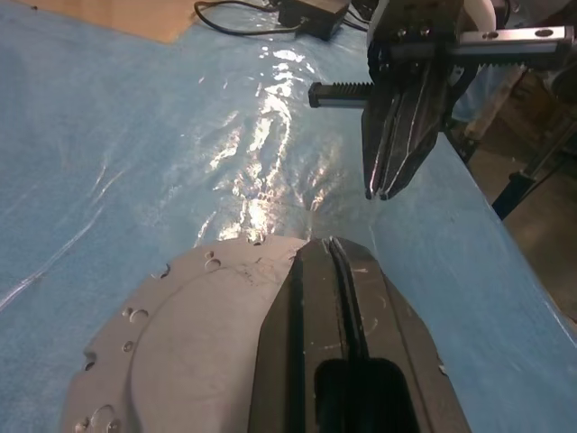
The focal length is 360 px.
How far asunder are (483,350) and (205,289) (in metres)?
0.155

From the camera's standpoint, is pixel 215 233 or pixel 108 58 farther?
pixel 108 58

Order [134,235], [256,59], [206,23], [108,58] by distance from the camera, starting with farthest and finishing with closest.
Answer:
[206,23]
[256,59]
[108,58]
[134,235]

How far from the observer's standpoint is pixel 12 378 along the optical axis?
4.97 inches

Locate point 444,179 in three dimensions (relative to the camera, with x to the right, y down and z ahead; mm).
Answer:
(133, -34, 309)

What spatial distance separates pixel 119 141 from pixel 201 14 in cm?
33.0

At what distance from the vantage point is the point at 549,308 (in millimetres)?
218

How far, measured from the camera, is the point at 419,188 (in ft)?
0.942

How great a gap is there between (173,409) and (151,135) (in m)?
0.219

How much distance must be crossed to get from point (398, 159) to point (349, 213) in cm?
10.7

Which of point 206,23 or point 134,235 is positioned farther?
point 206,23

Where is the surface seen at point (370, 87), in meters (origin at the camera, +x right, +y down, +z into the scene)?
(0.042, -0.069, 0.187)

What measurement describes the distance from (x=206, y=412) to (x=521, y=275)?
0.234 metres

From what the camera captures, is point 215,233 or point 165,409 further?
point 215,233

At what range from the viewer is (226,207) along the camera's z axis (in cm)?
22.0

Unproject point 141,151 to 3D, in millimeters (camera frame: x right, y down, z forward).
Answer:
(-101, -46, 241)

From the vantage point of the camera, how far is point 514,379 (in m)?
0.174

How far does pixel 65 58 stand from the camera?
12.47 inches

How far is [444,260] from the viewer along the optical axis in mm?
229

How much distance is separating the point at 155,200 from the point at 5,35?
266 mm

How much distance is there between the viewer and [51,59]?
0.311 meters

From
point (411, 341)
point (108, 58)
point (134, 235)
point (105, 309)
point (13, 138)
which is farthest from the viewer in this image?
point (108, 58)

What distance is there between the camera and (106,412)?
0.092 metres
